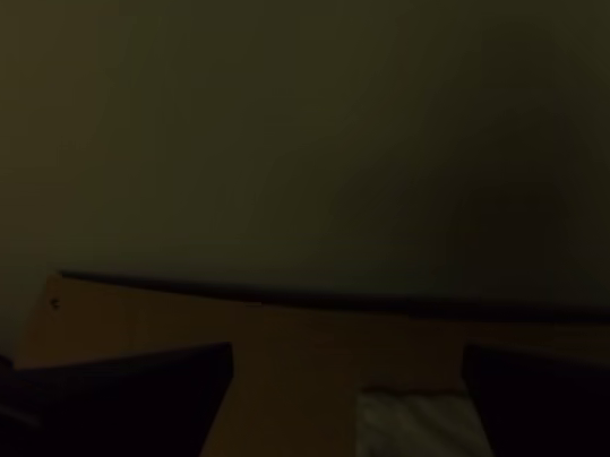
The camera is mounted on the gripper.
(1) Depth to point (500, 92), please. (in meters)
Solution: about 0.185 meters
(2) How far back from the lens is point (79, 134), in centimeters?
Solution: about 22.1 centimeters
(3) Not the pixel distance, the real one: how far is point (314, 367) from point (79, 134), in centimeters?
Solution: about 23.1 centimeters
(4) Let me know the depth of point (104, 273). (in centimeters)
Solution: about 32.2 centimeters
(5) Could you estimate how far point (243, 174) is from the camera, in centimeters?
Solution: about 24.1 centimeters
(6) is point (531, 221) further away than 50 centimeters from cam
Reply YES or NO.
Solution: NO
